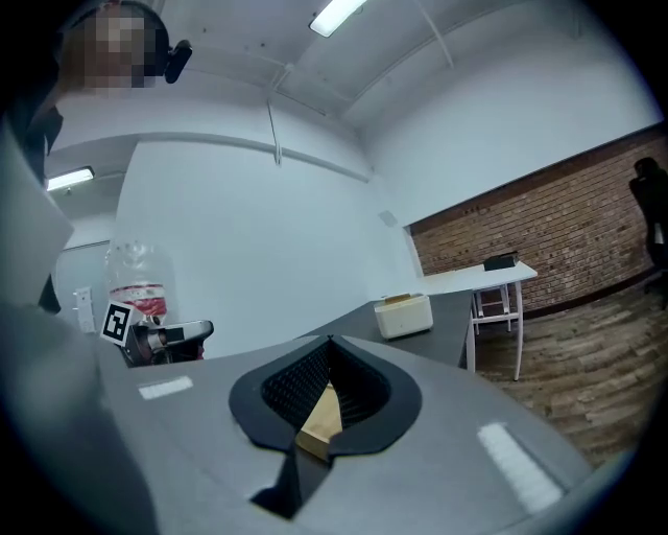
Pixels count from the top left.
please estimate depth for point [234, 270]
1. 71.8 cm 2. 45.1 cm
1.
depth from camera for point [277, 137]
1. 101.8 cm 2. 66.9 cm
1.
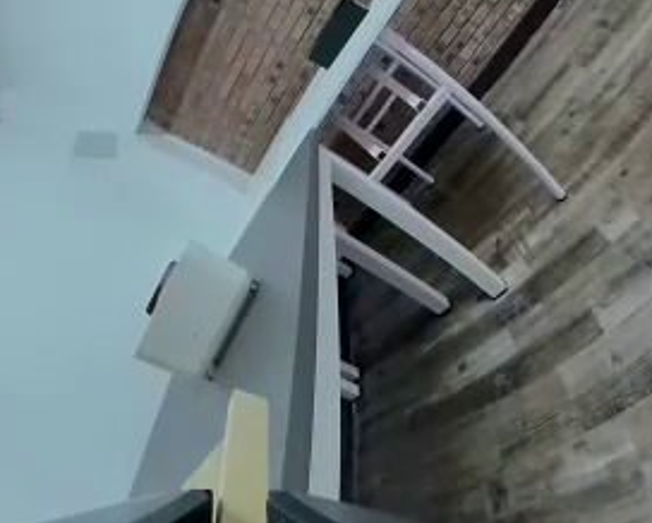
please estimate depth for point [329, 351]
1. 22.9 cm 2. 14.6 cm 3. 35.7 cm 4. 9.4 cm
3.
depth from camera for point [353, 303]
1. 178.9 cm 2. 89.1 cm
1.
